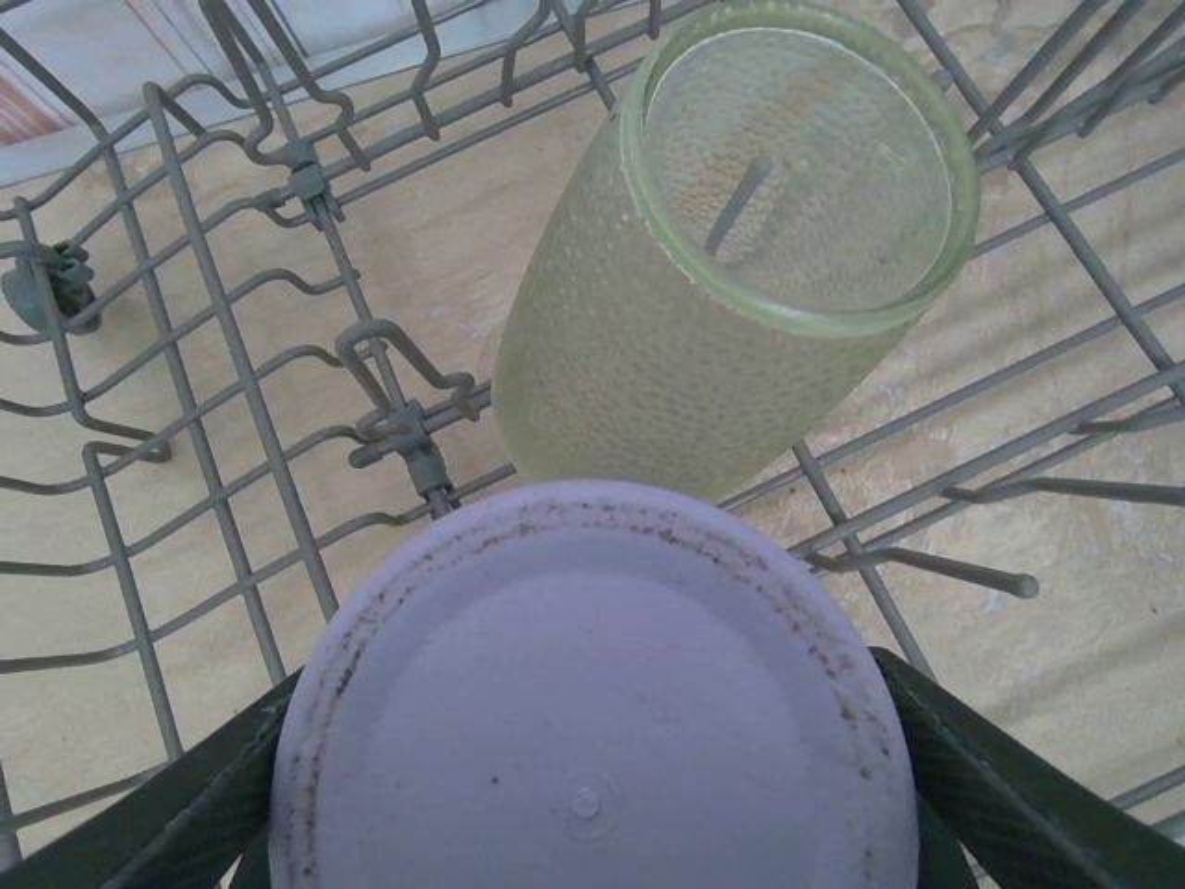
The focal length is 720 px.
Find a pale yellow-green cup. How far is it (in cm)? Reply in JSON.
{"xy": [767, 212], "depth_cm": 11.0}
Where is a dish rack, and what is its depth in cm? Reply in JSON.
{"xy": [1100, 65], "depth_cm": 27.4}
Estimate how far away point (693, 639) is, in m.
0.078
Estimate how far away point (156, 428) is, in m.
0.282
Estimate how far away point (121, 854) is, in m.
0.059
